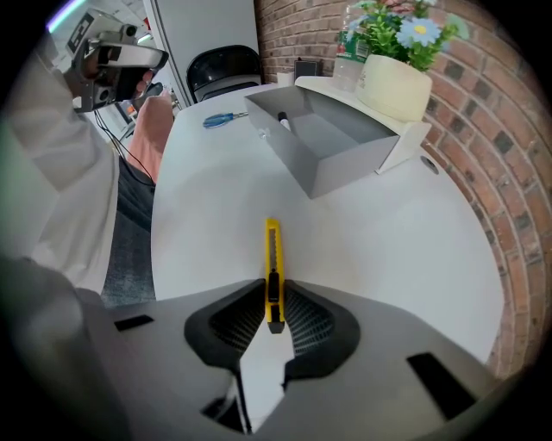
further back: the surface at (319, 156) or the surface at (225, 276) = the surface at (319, 156)
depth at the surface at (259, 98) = 8.0 in
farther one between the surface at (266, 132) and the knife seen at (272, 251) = the surface at (266, 132)
